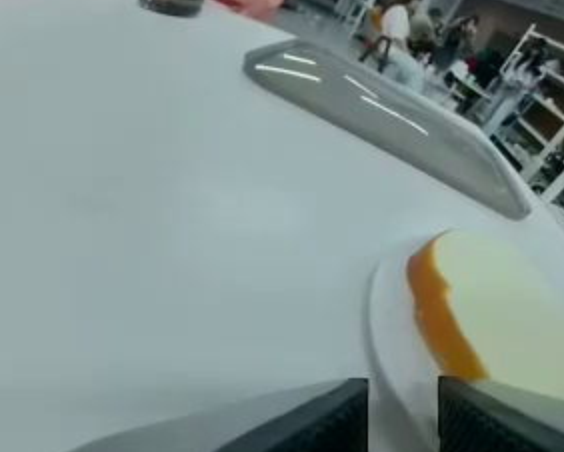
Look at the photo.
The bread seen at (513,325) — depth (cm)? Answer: 11 cm
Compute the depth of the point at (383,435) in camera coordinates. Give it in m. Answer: 0.10 m
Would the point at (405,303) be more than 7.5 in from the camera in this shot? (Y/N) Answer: N
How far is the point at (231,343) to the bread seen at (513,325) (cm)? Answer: 13 cm
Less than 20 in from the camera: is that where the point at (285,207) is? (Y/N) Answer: Y
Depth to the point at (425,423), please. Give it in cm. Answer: 10 cm
